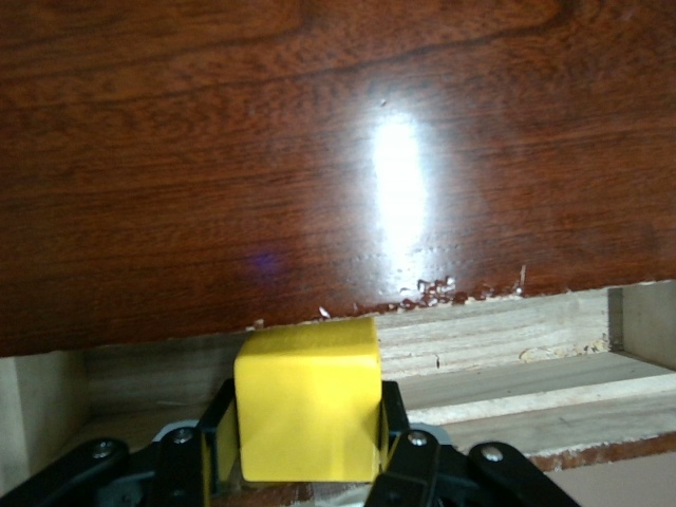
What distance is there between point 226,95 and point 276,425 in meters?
0.110

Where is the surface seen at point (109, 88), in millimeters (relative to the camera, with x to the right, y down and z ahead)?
(-71, -51, 124)

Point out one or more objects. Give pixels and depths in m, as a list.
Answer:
- yellow block [307,401]: 0.138 m

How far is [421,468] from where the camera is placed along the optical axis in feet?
0.335

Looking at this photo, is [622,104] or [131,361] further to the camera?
[131,361]

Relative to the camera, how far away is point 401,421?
125 mm

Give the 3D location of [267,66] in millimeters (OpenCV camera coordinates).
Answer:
(-23, -61, 130)

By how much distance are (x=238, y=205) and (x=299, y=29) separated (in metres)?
0.061

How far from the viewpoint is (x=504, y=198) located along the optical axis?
14.3 cm

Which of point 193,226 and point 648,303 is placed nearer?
point 193,226

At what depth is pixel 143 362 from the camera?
21.3 cm

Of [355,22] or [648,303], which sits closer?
[355,22]

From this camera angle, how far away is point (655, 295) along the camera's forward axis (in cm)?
22.8

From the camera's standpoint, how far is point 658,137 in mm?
150

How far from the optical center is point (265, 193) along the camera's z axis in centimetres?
13.1

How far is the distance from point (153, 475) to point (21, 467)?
0.101 metres

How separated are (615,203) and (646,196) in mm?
14

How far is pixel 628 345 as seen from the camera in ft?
0.806
